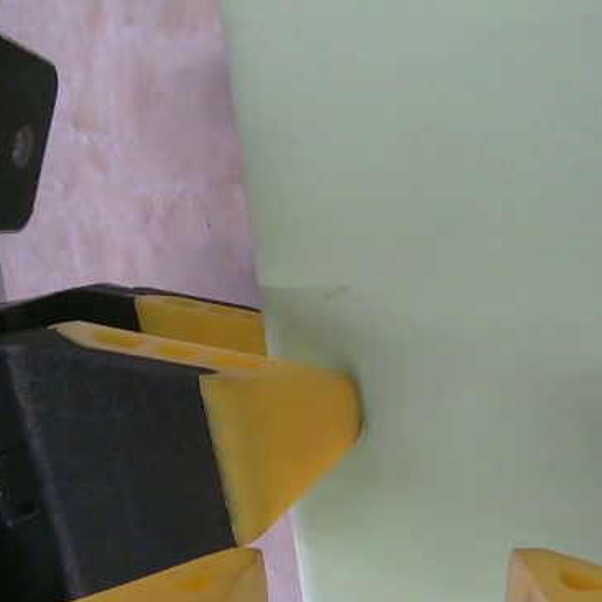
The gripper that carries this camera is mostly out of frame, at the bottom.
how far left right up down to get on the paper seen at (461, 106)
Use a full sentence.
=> Pointing the fingers straight at the paper seen at (461, 106) calls for a shift of 1.6 centimetres right and 5.7 centimetres up.
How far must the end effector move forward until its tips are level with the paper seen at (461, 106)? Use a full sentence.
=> In the pointing direction, the distance still to close between the jaws and the paper seen at (461, 106) is 7.1 centimetres.
